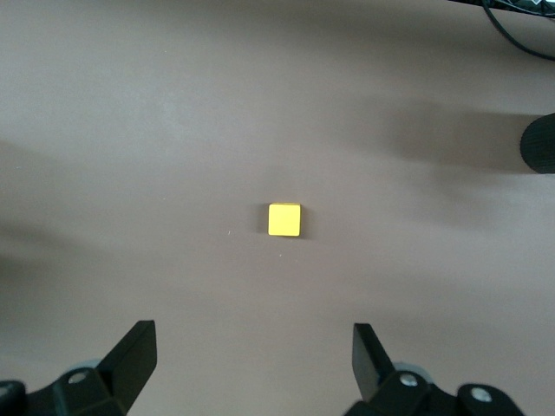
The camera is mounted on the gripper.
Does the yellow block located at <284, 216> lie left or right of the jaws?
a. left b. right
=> b.
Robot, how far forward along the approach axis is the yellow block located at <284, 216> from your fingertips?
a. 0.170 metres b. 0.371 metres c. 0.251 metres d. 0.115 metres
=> b.
